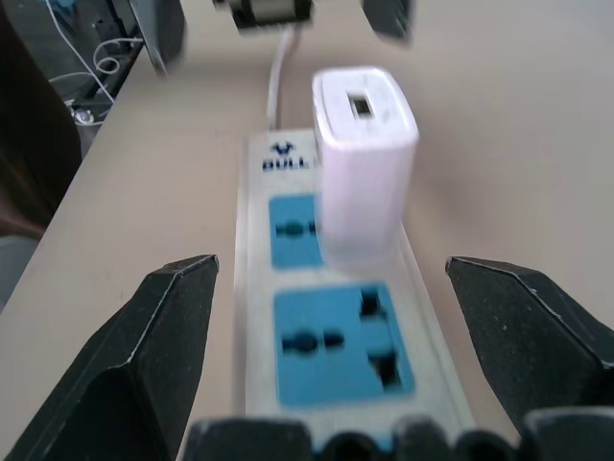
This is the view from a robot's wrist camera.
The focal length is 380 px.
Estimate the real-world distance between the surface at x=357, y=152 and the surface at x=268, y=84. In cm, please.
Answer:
18.5 centimeters
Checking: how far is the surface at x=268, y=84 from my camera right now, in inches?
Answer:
10.2 inches
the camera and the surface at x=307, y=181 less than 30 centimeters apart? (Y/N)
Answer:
Y
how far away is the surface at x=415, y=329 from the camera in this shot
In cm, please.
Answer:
11.0 centimeters
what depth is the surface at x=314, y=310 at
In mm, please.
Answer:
112 millimeters
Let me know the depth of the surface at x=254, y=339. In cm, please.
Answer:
10.8 centimeters
